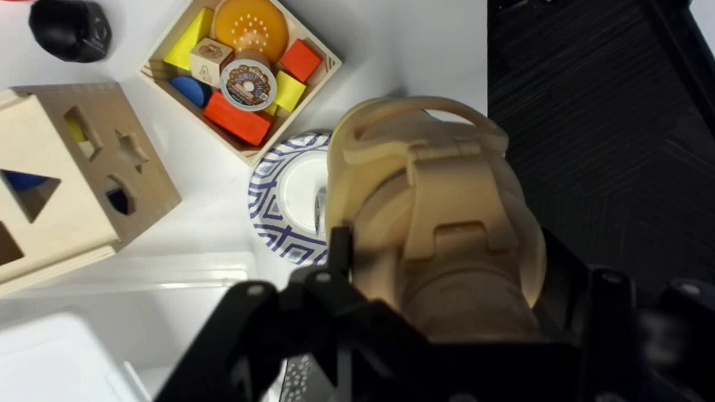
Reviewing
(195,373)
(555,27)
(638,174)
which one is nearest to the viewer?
(195,373)

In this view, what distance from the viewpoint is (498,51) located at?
3.998ft

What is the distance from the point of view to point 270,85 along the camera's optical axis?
381mm

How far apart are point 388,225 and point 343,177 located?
40 mm

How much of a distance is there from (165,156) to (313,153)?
164 mm

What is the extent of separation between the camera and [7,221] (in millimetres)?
331

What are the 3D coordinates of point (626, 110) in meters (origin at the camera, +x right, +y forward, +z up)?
(0.833, 1.285, 0.286)

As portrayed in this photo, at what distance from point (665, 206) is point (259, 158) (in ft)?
4.902

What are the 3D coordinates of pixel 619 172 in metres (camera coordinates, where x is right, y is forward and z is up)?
(0.850, 1.345, 0.097)

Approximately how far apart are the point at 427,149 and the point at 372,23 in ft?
1.084

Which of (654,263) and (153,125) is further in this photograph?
(654,263)

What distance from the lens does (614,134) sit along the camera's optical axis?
130.7cm

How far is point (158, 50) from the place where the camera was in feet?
1.205

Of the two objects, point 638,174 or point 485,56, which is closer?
point 485,56

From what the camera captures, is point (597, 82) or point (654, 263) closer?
point (597, 82)

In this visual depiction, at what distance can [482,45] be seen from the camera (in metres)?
0.430

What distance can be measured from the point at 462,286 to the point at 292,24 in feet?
1.222

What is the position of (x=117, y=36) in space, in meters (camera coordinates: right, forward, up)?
(-0.247, 0.417, 0.169)

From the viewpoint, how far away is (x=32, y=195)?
337mm

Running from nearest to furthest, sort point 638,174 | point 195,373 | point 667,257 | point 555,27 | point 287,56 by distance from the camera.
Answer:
point 195,373
point 287,56
point 555,27
point 638,174
point 667,257

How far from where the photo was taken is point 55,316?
36.4 centimetres

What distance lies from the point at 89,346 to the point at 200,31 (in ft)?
1.012

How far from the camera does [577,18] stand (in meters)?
1.202
